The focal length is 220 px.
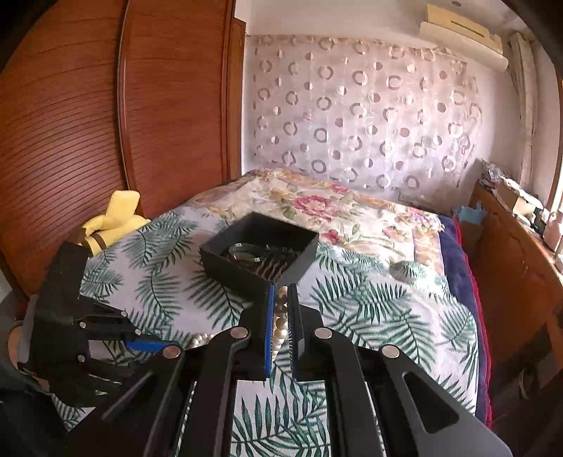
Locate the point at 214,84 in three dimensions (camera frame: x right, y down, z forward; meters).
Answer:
(-0.396, -0.919, 1.027)

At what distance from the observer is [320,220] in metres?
1.04

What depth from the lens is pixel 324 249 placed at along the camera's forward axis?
2.695ft

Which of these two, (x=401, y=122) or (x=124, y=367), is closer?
(x=124, y=367)

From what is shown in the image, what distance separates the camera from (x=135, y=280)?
295 millimetres

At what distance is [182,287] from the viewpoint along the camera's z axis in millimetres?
295

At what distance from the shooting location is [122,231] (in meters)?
0.58

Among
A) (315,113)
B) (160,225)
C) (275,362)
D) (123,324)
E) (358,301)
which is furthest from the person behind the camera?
(315,113)

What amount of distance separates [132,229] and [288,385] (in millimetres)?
690

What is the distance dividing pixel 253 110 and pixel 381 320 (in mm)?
2363

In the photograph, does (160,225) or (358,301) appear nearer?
(358,301)

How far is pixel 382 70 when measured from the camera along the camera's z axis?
1.32 m

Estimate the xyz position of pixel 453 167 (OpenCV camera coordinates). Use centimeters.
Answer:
(156.9, -63.8, 143.0)

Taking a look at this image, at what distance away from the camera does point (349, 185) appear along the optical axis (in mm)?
2035

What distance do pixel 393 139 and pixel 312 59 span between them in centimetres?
108.2

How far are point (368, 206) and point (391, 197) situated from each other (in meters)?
0.90

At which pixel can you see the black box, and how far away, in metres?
[259, 251], 0.353 metres

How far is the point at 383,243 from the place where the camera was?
0.91 m
